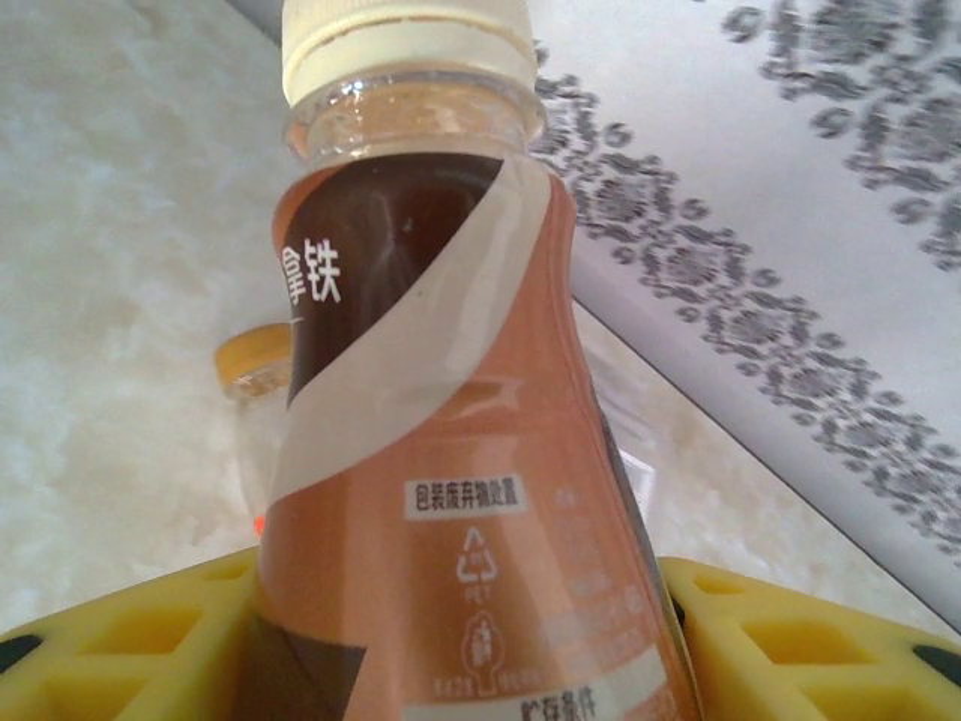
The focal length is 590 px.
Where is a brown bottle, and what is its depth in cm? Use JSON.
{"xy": [458, 570], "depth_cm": 6.1}
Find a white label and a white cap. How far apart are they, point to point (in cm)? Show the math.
White label: pixel (499, 494), depth: about 6.4 cm
White cap: pixel (335, 38), depth: about 7.9 cm
Difference in the image plane: about 6.2 cm
Depth difference = 7.9 - 6.4 = 1.5 cm
Straight-line distance = sqrt(difference in the image plane^2 + depth difference^2) = sqrt(6.2^2 + 1.5^2) = 6.4 cm
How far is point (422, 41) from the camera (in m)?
0.077
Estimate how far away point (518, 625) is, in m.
0.060
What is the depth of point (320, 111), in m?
0.080
